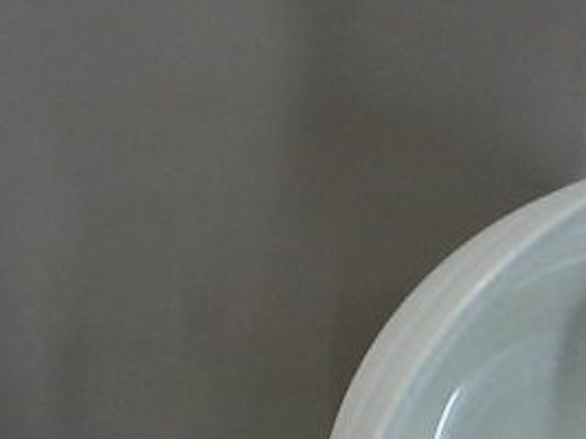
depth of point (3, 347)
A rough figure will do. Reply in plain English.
The camera is separated from point (3, 347) by 205 mm.
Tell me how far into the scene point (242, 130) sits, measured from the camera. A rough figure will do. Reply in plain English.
From the lens, point (242, 130) is about 213 mm away.
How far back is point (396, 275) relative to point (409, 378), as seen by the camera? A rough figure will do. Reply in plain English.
Along the viewing axis, point (396, 275) lies beyond point (409, 378) by 70 mm.
